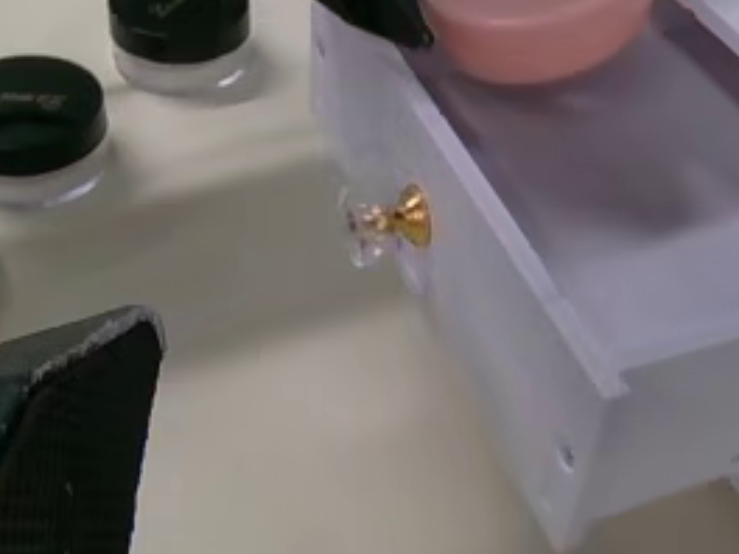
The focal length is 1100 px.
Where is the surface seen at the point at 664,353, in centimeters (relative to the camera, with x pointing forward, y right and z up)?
(17.9, 4.8, -1.2)

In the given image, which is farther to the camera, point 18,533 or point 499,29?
point 499,29

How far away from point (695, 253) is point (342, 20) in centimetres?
9.8

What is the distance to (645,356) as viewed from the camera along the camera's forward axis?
0.178 metres

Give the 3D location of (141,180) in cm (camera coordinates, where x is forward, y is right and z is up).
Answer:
(38.0, -7.7, 3.3)

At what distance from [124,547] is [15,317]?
25.5cm

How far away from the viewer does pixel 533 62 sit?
0.232 meters

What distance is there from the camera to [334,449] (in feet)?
0.996

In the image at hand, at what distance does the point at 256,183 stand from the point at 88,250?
61 mm

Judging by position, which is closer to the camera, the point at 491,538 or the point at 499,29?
the point at 499,29

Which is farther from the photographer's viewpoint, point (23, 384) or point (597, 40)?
point (597, 40)

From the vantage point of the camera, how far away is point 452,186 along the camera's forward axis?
21.8cm

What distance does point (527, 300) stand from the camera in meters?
0.196

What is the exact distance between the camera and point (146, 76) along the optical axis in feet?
1.361

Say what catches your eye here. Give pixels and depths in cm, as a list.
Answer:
- small gold knob [393, 222]: 24.3 cm

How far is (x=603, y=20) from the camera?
231 mm

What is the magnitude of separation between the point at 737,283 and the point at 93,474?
193 mm

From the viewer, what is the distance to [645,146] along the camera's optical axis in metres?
0.276
